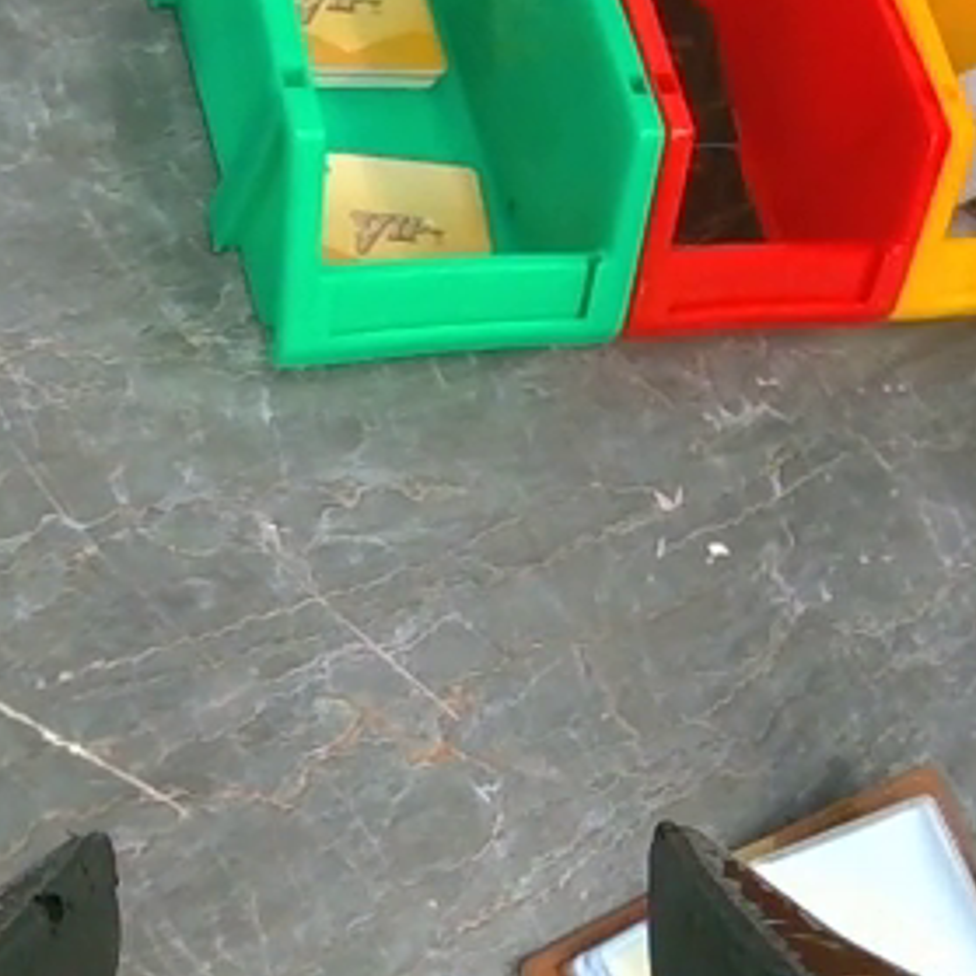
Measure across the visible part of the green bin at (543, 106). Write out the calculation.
Real size ~ 13.4 cm
Edge pixels: (203, 109), (643, 74)
Apparent size = sqrt((643 - 203)**2 + (109 - 74)**2) = 441 px
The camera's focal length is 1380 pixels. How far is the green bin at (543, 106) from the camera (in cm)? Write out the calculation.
Depth = focal length * real size / apparent size = 1380 * 13.4 / 441 = 41.9 cm
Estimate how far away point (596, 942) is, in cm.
40.7
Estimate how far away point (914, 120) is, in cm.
46.2
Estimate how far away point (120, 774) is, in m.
0.373
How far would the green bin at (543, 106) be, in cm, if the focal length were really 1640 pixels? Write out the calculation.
Depth = focal length * real size / apparent size = 1640 * 13.4 / 441 = 49.8 cm
